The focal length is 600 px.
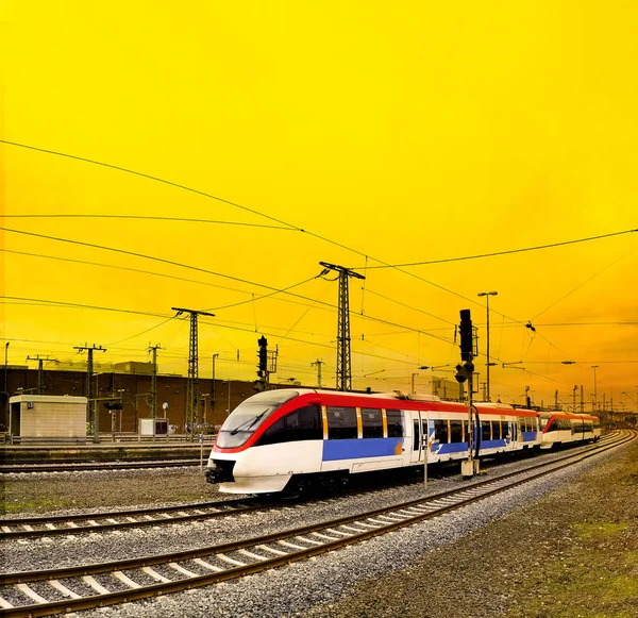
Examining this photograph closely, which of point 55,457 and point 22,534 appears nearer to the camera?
point 22,534

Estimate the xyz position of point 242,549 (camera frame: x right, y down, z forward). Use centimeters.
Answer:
(-145, 458, 1136)

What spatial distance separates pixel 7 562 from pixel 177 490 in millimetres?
9113

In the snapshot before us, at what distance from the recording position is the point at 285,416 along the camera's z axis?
16.6 metres

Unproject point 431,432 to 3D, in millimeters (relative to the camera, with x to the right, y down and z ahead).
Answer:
(4534, 4986, 24078)

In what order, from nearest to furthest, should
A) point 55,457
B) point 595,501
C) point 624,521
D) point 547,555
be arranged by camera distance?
point 547,555 → point 624,521 → point 595,501 → point 55,457

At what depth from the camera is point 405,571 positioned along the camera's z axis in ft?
33.3

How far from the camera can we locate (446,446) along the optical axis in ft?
83.6

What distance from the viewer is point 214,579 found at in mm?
9266

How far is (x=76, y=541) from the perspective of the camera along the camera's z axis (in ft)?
39.0

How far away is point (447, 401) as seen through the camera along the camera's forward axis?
92.8 feet

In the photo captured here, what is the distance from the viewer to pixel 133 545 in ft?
38.4

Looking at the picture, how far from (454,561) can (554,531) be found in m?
4.19

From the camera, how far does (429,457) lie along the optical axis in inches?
938

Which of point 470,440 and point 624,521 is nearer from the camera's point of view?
point 624,521

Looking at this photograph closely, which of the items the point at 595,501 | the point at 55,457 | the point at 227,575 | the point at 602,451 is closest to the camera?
the point at 227,575

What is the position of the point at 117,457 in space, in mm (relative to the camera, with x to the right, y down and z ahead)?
(-11025, 8145, 32594)

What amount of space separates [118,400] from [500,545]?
1341 inches

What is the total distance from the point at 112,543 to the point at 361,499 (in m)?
8.38

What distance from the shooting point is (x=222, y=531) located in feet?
43.1

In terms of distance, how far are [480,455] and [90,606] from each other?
83.7ft

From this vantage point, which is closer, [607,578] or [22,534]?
[607,578]

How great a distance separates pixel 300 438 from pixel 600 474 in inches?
635
